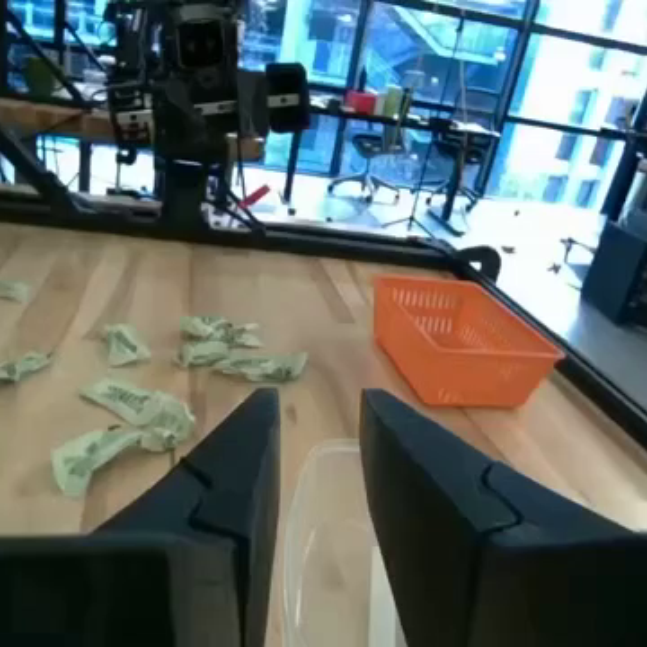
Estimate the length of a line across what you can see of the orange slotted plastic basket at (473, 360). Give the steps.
Real span ≈ 15.4 cm
Opposite edges: (377, 337), (561, 352)
Span in pixels = sqrt((561 - 377)^2 + (352 - 337)^2) = 185 px
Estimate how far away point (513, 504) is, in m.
0.067
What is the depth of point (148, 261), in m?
0.658
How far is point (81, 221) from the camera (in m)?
0.719
